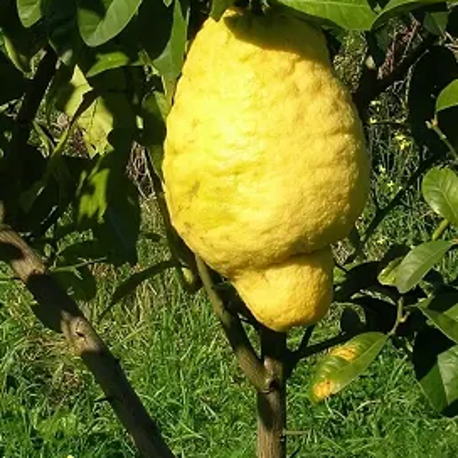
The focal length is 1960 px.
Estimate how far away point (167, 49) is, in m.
0.978
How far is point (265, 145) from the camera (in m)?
0.944
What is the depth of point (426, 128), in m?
1.144
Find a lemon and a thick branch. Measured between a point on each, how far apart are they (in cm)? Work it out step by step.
Lemon: at (265, 162), depth ≈ 94.5 cm
Thick branch: at (234, 334), depth ≈ 112.0 cm
Difference across the image ≈ 9.5 cm
Depth difference = 112.0 - 94.5 = 17.5 cm
Distance = sqrt(difference across the image^2 + depth difference^2) = sqrt(9.5^2 + 17.5^2) = 19.9 cm
